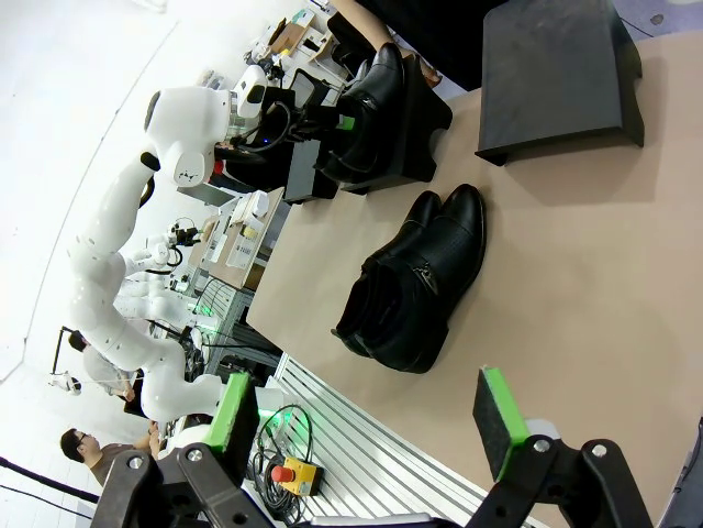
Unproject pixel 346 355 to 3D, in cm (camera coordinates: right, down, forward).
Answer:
(-1.0, 14.5, 67.9)

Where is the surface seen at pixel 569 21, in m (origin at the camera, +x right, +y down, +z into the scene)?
(0.263, -0.304, 0.362)

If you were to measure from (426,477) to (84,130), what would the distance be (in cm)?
575.8

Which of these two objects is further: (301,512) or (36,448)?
(36,448)

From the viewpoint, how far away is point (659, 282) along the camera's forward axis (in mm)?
289

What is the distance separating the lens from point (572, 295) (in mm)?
370

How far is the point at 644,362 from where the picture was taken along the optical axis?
0.912ft

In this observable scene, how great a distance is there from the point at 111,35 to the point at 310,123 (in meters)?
6.066

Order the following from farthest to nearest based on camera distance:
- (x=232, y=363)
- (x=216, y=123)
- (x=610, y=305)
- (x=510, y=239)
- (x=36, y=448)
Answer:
(x=36, y=448)
(x=232, y=363)
(x=216, y=123)
(x=510, y=239)
(x=610, y=305)

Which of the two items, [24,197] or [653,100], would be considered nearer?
[653,100]

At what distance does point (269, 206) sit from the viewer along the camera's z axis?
7.396 ft

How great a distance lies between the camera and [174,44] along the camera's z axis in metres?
4.940

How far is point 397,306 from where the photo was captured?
477mm

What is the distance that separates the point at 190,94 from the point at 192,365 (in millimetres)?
1995

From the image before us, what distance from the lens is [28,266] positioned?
3.879 m

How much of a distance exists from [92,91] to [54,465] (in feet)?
15.694

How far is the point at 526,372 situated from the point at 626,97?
1.038 ft

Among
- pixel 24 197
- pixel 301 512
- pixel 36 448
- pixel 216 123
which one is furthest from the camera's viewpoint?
pixel 24 197

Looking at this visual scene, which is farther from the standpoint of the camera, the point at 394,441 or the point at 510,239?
the point at 394,441

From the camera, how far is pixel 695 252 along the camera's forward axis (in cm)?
26.3

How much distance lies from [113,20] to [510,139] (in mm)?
6556

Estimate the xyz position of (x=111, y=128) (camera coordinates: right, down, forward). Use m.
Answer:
(-3.313, -1.976, 4.519)

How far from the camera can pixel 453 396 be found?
453 millimetres
